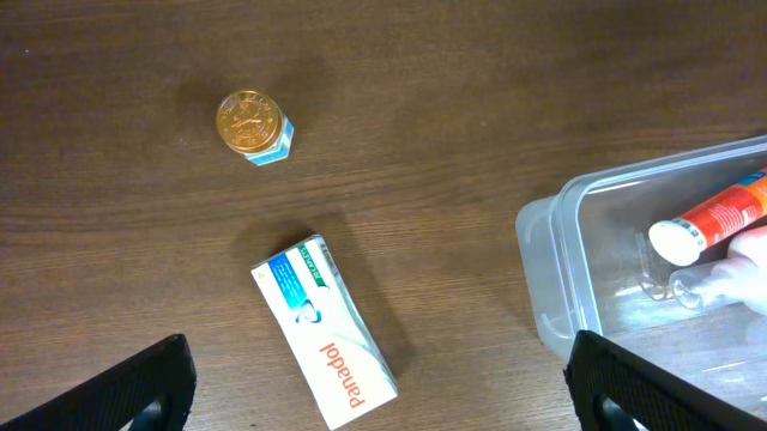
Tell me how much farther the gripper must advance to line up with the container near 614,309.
approximately 6.4 inches

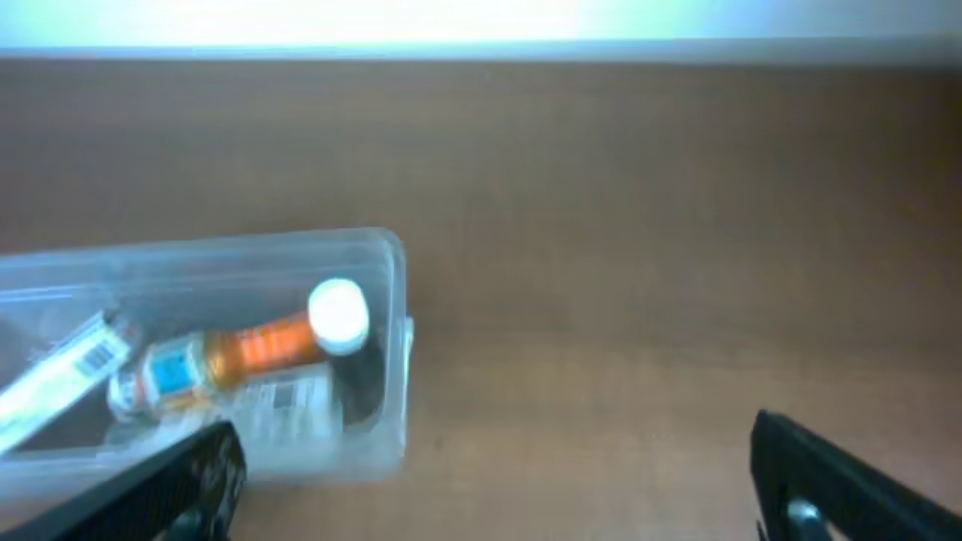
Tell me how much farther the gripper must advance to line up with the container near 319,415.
approximately 6.6 inches

